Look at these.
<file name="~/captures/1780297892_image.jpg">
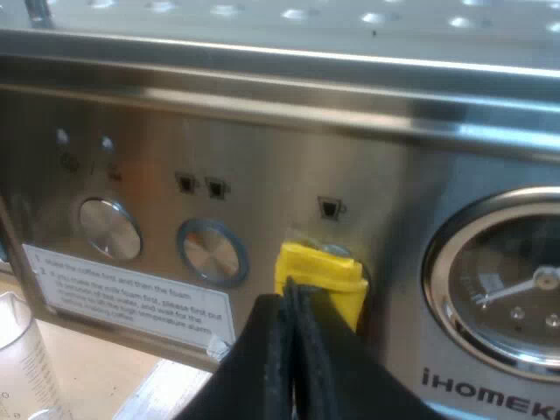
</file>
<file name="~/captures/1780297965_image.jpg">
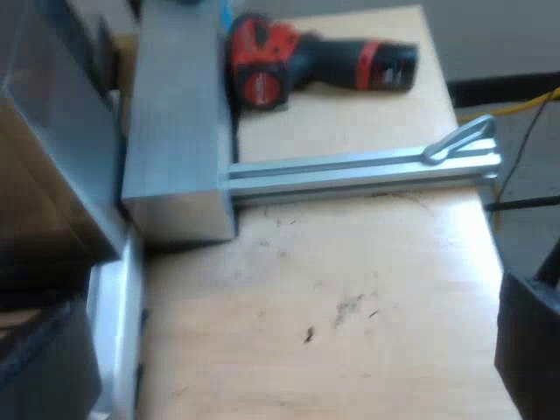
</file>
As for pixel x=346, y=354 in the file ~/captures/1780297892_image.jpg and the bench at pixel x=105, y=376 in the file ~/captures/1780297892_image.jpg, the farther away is the bench at pixel x=105, y=376 in the file ~/captures/1780297892_image.jpg.
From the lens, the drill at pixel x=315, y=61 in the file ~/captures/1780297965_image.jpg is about 566 millimetres away.
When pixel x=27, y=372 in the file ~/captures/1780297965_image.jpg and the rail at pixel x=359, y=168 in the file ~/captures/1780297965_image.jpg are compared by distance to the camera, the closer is pixel x=27, y=372 in the file ~/captures/1780297965_image.jpg.
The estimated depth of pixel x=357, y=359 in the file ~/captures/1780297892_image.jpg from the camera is 93 millimetres.
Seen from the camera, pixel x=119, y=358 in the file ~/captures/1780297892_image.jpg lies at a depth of 470 millimetres.
